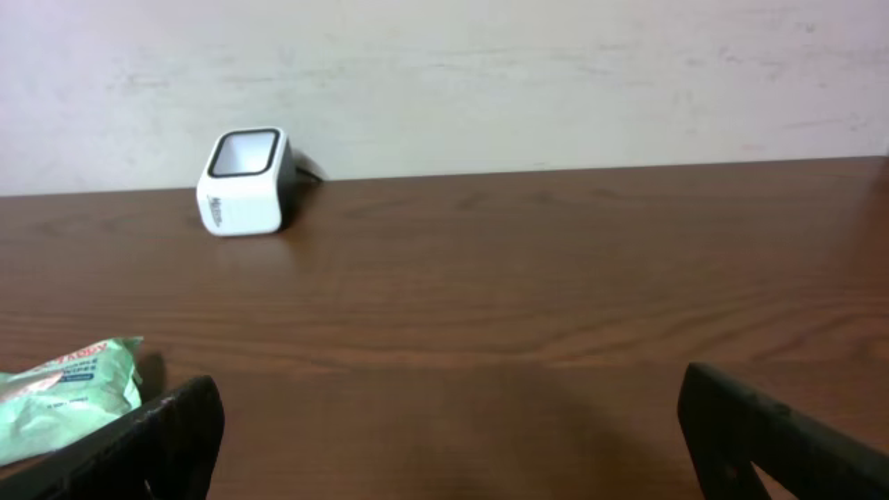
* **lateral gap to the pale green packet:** left 23.2 cm
